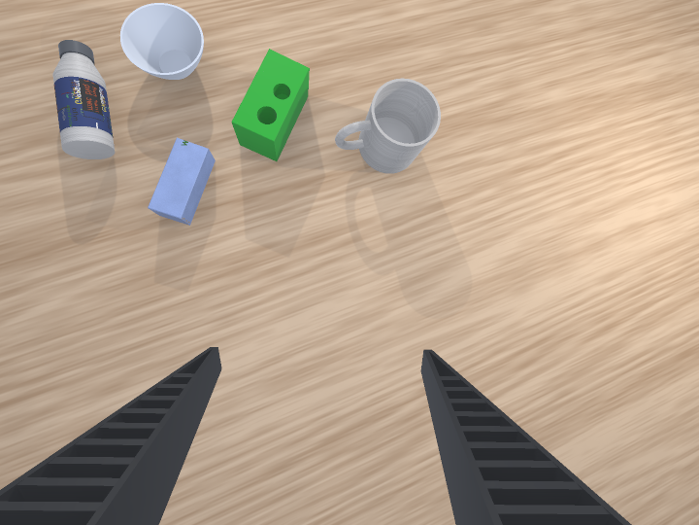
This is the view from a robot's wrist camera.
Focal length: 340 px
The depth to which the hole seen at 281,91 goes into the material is 1.9 cm.
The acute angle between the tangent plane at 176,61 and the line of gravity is 90°.
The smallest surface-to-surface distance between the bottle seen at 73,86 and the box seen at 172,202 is 6.1 cm.
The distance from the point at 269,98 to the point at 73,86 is 19.5 cm.
